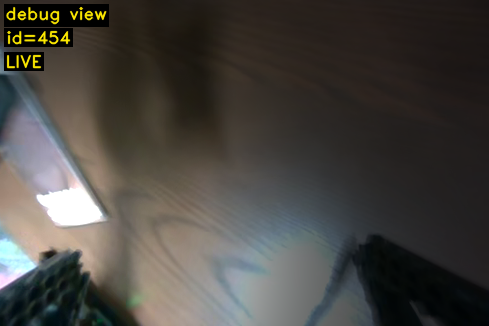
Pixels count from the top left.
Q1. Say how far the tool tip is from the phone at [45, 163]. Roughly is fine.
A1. It's 8 inches.

